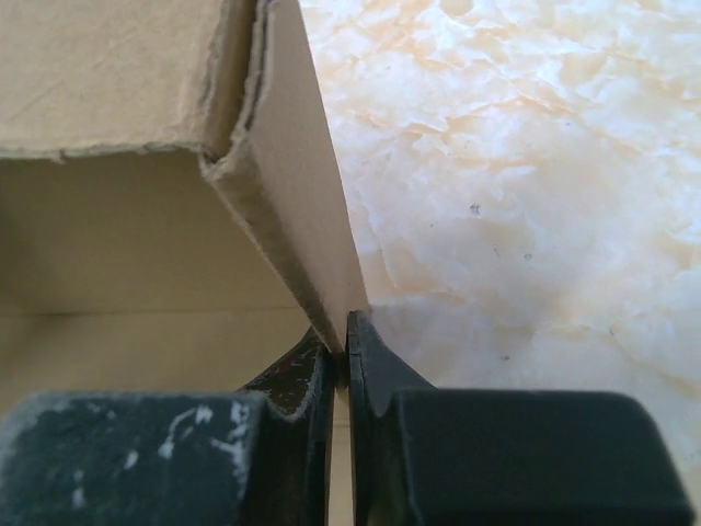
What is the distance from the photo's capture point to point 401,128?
0.261 m

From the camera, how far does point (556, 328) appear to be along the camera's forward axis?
195 millimetres

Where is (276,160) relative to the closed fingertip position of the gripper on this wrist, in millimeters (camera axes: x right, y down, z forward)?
(-7, -35, -87)

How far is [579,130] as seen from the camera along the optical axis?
0.730 ft

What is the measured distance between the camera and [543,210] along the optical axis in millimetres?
215

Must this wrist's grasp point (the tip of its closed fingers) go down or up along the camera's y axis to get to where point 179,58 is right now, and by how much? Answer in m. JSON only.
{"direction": "up", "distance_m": 0.048}

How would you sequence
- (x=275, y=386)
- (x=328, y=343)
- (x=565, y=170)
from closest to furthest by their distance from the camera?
(x=275, y=386)
(x=328, y=343)
(x=565, y=170)

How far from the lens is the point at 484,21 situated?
0.267 metres

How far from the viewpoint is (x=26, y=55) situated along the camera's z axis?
64 millimetres

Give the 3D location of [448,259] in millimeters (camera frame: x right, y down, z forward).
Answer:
(51, -4, 224)

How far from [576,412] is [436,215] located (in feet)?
0.680

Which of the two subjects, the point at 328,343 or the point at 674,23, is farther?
the point at 674,23

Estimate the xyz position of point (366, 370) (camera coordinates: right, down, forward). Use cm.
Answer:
(0.3, 2.2, 9.1)

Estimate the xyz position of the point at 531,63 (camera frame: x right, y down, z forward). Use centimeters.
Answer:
(10.5, -11.8, 24.6)

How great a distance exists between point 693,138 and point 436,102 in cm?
13.1

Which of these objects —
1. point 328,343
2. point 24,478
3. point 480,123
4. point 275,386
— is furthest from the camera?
point 480,123

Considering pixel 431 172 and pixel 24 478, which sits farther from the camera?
pixel 431 172

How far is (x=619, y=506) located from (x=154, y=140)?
0.186 ft

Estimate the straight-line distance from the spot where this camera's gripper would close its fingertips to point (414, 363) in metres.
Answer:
0.077

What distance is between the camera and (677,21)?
22.5 centimetres

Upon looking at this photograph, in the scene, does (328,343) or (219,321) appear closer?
(328,343)

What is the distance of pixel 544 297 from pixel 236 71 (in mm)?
184

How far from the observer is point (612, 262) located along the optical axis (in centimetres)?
19.6

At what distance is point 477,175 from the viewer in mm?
234

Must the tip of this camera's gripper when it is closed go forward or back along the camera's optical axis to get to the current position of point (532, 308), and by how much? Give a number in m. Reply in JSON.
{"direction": "forward", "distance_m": 0.053}

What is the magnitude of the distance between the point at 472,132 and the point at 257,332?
16.4 centimetres

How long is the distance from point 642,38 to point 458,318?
0.594 ft
